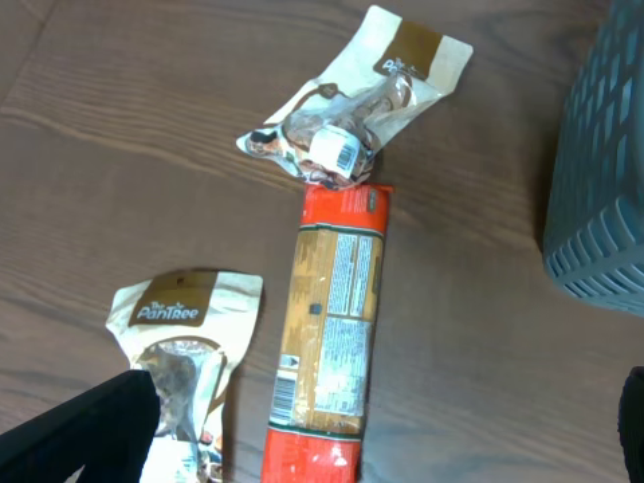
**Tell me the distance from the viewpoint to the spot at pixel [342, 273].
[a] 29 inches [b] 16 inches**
b

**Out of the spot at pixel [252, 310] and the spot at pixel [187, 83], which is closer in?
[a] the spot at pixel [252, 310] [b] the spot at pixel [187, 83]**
a

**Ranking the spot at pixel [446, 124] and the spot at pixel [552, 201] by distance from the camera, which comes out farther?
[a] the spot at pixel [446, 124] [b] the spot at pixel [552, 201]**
a

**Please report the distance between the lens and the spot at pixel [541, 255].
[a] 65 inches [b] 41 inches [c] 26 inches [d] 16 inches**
d

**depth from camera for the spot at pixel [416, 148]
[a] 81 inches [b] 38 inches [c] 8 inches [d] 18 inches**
d

